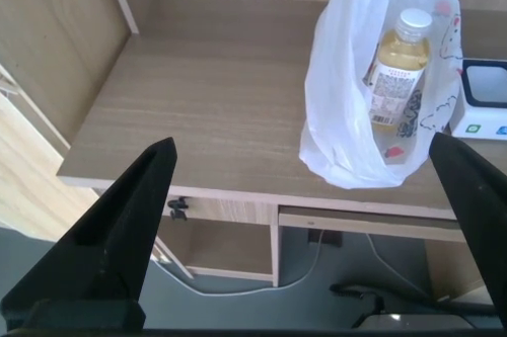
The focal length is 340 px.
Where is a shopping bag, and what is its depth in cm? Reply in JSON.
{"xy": [337, 123], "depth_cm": 37.1}
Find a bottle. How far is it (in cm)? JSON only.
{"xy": [400, 69], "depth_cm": 40.8}
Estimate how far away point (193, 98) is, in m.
0.54
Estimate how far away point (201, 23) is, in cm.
64.9
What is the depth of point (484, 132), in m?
0.48
